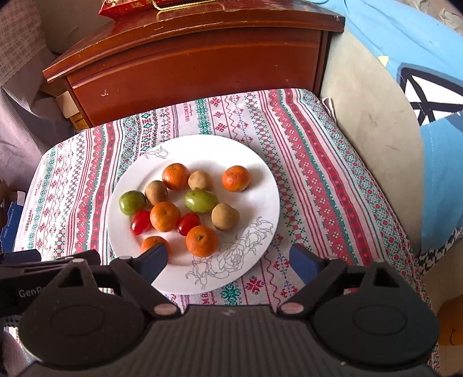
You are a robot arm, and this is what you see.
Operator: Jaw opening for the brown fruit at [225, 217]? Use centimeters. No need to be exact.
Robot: 3 centimeters
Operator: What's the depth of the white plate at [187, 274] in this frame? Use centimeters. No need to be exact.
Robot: 20 centimeters
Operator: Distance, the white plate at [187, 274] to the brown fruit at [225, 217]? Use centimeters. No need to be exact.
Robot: 7 centimeters
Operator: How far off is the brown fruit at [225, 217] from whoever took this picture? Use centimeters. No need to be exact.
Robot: 21 centimeters
